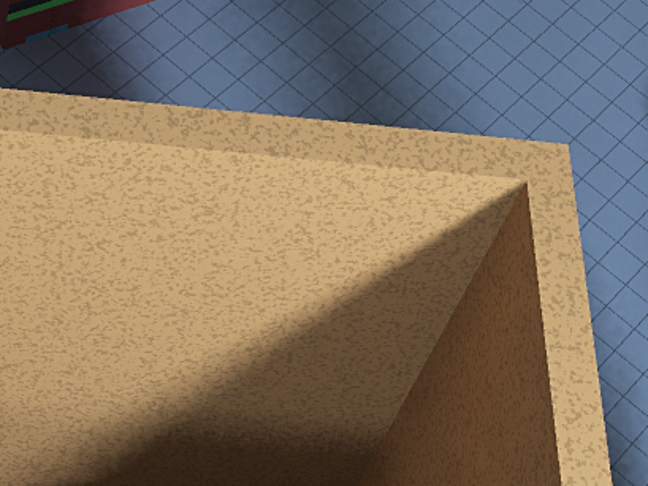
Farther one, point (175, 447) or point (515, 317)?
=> point (175, 447)
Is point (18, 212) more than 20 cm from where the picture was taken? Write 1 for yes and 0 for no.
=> 1
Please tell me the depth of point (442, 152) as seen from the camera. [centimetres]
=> 41.7 cm
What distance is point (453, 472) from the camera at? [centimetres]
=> 45.3 cm
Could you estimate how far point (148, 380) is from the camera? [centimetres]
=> 49.0 cm
